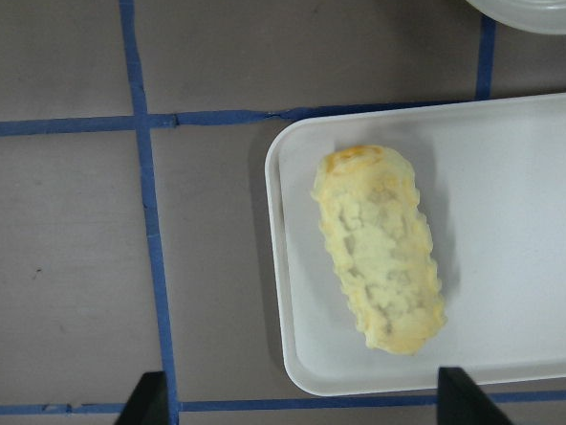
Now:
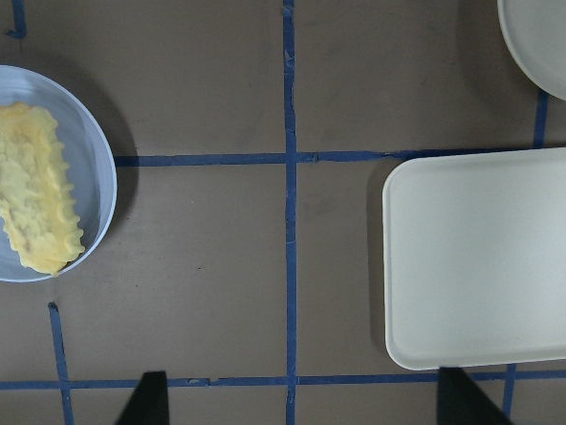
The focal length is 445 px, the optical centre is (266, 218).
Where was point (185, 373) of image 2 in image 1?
[38, 399]
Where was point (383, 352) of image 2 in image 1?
[285, 374]
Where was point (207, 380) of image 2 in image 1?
[68, 407]
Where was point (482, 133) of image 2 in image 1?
[402, 81]
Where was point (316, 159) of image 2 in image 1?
[176, 123]
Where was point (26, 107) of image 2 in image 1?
out of view
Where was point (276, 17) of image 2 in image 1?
out of view
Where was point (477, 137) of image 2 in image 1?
[396, 87]
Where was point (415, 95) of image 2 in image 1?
[305, 28]
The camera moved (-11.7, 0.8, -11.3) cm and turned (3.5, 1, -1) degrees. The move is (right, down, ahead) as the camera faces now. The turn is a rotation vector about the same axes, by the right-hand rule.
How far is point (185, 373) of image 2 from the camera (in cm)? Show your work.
Same point in image 1: (38, 399)
Lens distortion: small
Corrected for the turn = (38, 399) rotated by (-3.5, -1, 1) degrees = (18, 429)
Shift in x = 18 − 185 = -167 px
Pixels from centre = 18 − 266 = -248 px
Depth = (focal length × move right − pixels from centre × move ahead) / shift = (445 × (-11.7) − (-248) × (-11.3)) / (-167) = (-5206.5 − 2802.4) / (-167) = -8008.9 / (-167) = 48.0 cm
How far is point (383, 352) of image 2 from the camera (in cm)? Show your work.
Same point in image 1: (285, 374)
Lens distortion: small
Corrected for the turn = (285, 374) rotated by (-3.5, -1, 1) degrees = (275, 405)
Shift in x = 275 − 383 = -108 px
Pixels from centre = 275 − 266 = 9 px
Depth = (focal length × move right − pixels from centre × move ahead) / shift = (445 × (-11.7) − 9 × (-11.3)) / (-108) = (-5206.5 − (-101.7)) / (-108) = -5104.8 / (-108) = 47.3 cm
